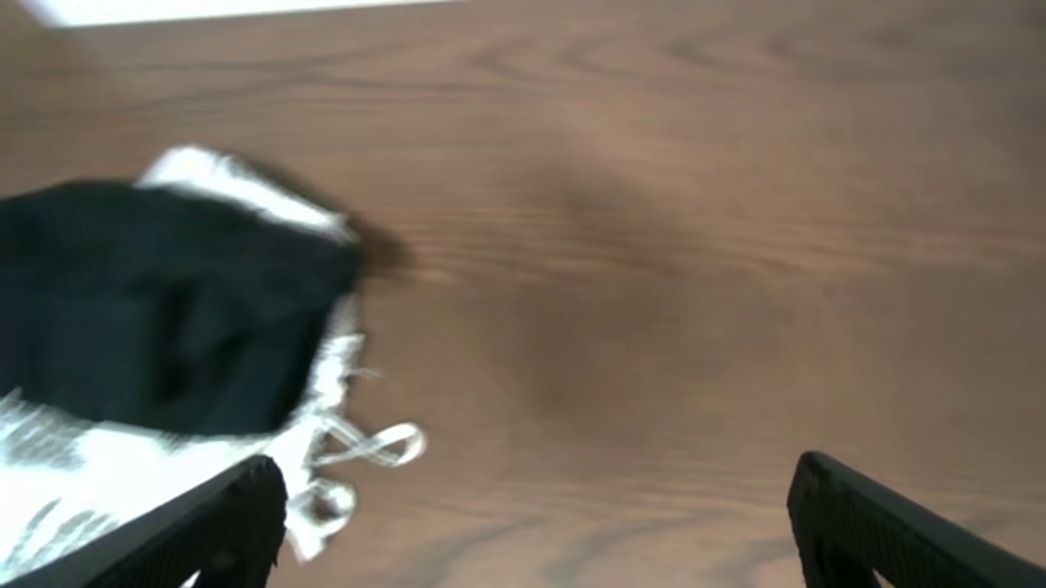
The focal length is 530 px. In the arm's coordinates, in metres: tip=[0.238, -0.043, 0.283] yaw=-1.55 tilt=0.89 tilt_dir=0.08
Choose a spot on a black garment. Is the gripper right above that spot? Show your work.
Black garment: pixel (169, 294)
Going straight down, the gripper lands at: (553, 522)
Error right in the image ≈ -0.214 m
Error up in the image ≈ 0.112 m
Image right, in the arm's axes = (cos(yaw), sin(yaw)) = (cos(-1.55), sin(-1.55)) = (0.021, -1.000)
Image up, in the arm's axes = (-sin(yaw), cos(yaw)) = (1.000, 0.021)
Move = error right × image right + error up × image up = -0.214 × (0.021, -1.000) + 0.112 × (1.000, 0.021) = (0.108, 0.216) m
Target = tip + move = (0.238, -0.043) + (0.108, 0.216) = (0.346, 0.173) m
Length of the move = √(0.108² + 0.216²) = 0.241 m
Lined up (within 0.02 m)? 0.241 ≥ 0.02, so no
